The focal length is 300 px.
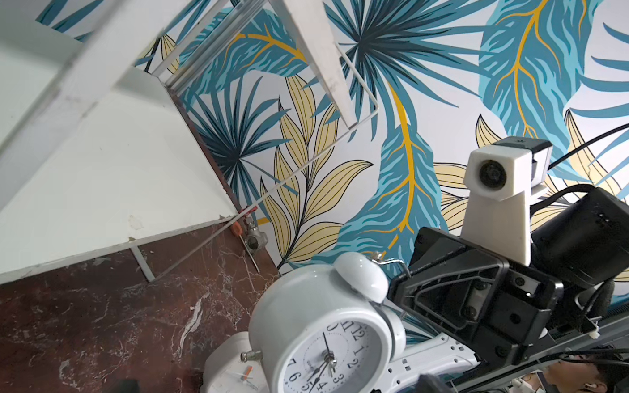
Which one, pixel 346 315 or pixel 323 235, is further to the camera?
pixel 323 235

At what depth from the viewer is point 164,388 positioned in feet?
1.060

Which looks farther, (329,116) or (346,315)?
(329,116)

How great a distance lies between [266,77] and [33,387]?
0.749 metres

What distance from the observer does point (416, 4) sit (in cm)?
73.1

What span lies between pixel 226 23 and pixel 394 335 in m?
0.827

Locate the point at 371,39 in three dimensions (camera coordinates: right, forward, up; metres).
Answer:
(0.127, 0.754, 0.342)

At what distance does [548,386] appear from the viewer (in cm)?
66.5

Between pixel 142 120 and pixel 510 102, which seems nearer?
pixel 142 120

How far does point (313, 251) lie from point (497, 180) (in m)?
0.611

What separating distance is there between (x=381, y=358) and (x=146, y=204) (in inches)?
8.09

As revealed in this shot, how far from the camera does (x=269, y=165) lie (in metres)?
0.819

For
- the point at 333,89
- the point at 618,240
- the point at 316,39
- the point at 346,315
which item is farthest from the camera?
the point at 618,240

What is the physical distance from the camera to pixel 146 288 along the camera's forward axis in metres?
0.378

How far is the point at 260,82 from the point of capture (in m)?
0.813

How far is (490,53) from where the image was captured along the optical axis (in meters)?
0.705

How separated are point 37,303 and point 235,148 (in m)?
0.624

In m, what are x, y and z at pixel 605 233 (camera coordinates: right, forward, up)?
(0.213, 0.251, -0.027)

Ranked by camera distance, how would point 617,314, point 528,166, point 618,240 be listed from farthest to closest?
point 617,314, point 618,240, point 528,166

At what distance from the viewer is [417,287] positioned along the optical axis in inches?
8.39

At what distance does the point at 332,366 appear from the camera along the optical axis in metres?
0.192

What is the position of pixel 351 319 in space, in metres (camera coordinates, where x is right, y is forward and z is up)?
(0.020, 0.172, -0.067)

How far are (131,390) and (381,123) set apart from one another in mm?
741
